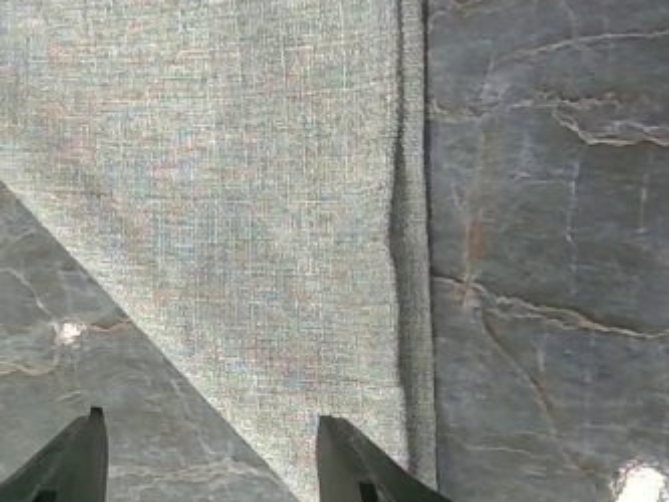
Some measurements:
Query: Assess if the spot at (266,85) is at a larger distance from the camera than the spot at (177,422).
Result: No
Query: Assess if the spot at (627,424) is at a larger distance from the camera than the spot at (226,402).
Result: No
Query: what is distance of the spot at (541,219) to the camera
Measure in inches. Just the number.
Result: 6.9
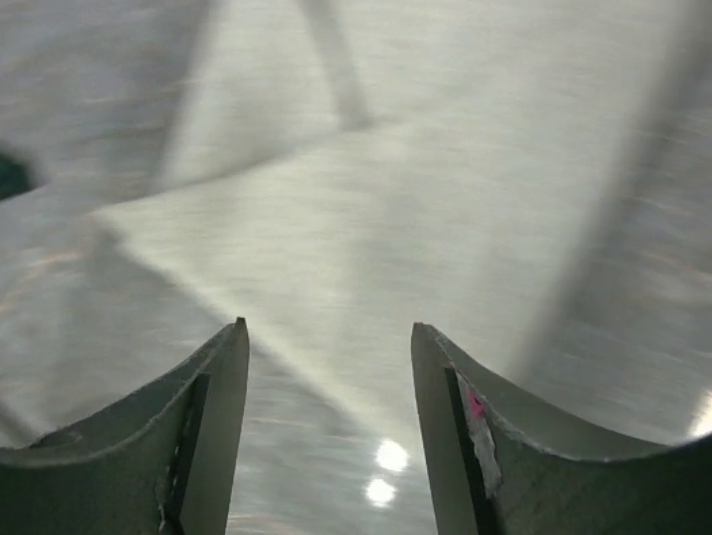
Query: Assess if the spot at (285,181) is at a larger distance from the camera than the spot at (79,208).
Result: No
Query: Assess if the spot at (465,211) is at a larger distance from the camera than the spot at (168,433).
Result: Yes
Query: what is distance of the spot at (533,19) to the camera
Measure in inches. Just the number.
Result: 9.1
